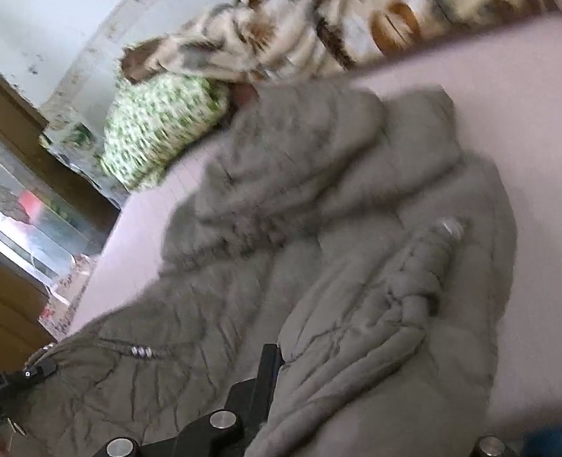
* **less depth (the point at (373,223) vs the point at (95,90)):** the point at (373,223)
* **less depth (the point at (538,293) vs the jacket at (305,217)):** the point at (538,293)
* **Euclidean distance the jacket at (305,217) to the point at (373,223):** 2.9 inches
